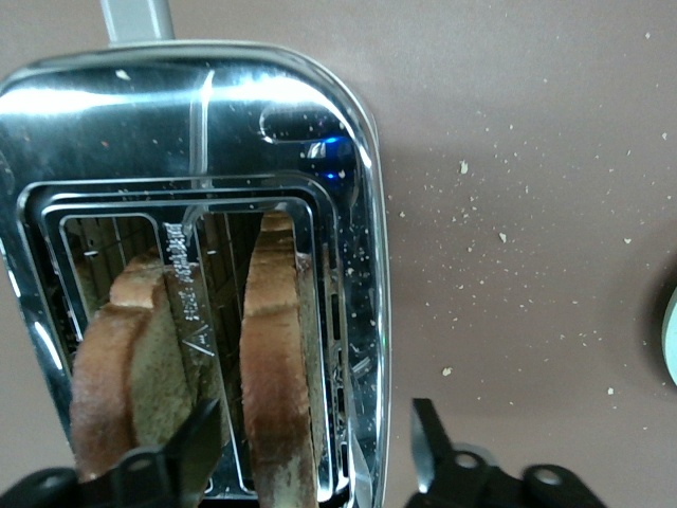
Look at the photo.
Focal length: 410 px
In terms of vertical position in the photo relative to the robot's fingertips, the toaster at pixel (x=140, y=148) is further up.
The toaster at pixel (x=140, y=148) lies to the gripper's left.
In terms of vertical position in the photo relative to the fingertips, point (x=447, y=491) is further down.
